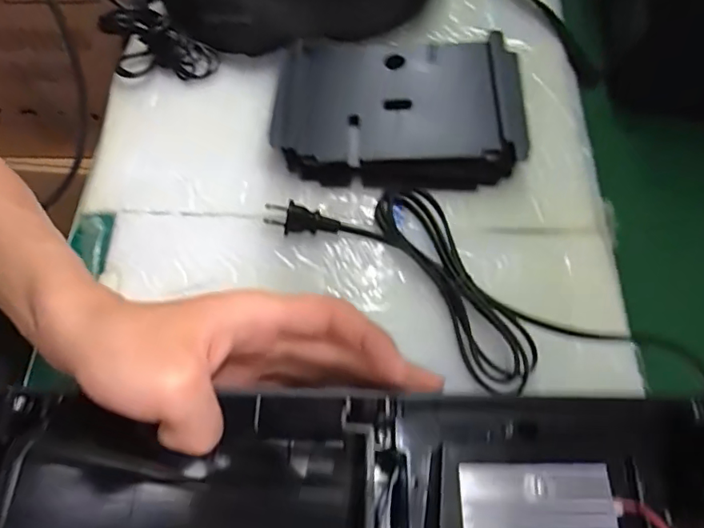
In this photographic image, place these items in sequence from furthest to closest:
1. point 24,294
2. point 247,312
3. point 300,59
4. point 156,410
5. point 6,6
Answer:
1. point 6,6
2. point 300,59
3. point 24,294
4. point 247,312
5. point 156,410

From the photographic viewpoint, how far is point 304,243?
0.403 meters

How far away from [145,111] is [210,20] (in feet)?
0.377

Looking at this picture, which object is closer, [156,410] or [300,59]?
[156,410]

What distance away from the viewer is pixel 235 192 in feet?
1.395

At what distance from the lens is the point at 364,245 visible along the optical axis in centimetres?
40.4

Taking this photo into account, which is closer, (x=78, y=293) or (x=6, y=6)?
(x=78, y=293)

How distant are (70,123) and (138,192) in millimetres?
420

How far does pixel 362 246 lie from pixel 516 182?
0.138m

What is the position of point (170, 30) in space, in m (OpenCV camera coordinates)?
(-0.165, -0.212, 0.464)

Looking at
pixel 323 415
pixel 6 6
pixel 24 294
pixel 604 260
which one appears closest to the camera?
pixel 24 294

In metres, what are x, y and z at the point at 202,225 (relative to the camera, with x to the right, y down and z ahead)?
(-0.122, -0.032, 0.414)

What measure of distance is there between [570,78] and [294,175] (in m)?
0.292

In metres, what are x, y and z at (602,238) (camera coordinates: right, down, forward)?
(0.202, -0.020, 0.411)

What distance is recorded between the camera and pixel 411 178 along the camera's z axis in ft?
1.369

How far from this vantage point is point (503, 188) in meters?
0.422

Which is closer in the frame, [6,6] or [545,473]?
[545,473]

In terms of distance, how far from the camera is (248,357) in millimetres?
236

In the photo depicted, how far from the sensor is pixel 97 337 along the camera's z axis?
208 mm

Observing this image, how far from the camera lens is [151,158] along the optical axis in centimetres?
45.0

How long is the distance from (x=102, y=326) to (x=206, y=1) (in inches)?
15.79

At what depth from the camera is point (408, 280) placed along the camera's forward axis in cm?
39.1

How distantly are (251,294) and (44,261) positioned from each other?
0.108 m
